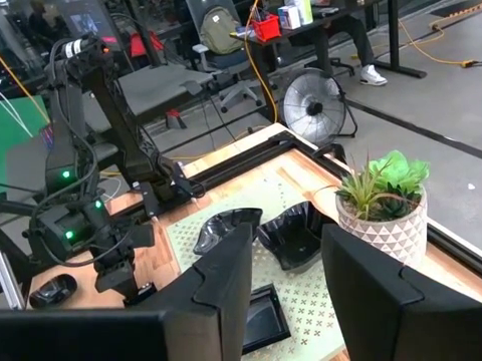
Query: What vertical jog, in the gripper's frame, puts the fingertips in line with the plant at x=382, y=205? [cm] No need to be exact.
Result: Move the gripper 13 centimetres down.
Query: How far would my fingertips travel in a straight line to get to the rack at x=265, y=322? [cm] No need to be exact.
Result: My estimate: 26 centimetres.
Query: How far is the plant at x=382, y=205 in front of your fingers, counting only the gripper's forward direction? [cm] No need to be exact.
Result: Close to 31 centimetres.
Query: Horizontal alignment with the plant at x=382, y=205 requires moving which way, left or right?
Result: Pretty sure it's right.
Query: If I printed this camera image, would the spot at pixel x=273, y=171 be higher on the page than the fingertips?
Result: Yes.
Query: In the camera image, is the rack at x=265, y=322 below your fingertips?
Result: Yes.
